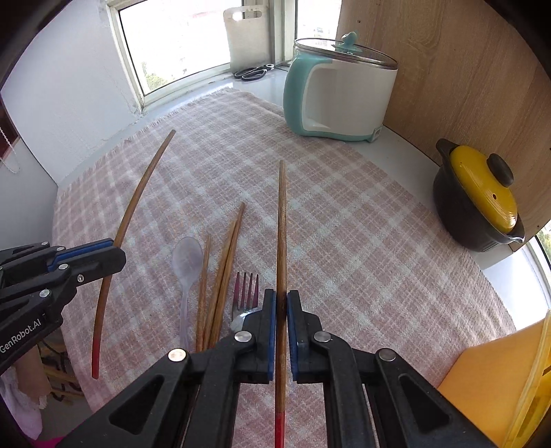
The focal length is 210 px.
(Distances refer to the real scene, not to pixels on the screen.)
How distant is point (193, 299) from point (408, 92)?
0.47 metres

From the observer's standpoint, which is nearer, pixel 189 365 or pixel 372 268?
pixel 189 365

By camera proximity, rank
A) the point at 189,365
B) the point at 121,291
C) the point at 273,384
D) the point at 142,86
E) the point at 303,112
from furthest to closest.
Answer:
the point at 142,86
the point at 303,112
the point at 121,291
the point at 273,384
the point at 189,365

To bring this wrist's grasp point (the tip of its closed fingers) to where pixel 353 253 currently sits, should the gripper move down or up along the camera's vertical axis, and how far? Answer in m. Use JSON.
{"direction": "up", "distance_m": 0.021}

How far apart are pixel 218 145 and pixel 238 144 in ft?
0.11

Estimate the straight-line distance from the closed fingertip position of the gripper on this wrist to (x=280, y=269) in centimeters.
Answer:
1.9

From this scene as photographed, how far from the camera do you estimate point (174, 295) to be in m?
0.20

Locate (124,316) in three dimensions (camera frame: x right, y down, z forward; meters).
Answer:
(-0.177, 0.089, 0.185)

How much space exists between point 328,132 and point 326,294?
0.24 metres

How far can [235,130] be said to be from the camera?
0.33 meters

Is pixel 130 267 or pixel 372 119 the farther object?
pixel 372 119

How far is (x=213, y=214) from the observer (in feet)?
0.81

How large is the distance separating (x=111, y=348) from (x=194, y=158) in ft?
0.96

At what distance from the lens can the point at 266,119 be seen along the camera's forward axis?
0.34 meters

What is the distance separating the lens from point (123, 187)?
27.5cm

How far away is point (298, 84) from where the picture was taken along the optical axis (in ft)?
0.70

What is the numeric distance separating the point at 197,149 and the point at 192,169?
0.05 m

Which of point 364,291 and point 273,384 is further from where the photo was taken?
point 364,291

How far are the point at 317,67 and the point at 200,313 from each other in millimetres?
314

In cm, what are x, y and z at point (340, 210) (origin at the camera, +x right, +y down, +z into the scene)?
(7.5, -3.5, 24.5)

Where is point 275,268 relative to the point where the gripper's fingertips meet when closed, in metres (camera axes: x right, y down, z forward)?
(-0.004, -0.007, 0.084)

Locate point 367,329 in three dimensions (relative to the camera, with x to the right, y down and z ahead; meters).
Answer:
(0.088, 0.088, 0.181)

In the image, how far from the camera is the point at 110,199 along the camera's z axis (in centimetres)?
26.5

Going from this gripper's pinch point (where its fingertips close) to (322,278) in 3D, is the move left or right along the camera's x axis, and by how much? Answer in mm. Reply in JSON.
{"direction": "right", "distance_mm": 44}

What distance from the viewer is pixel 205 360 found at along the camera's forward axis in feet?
0.22

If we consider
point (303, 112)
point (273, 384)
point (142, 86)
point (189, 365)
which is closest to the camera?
point (189, 365)

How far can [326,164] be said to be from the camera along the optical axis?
0.925 ft
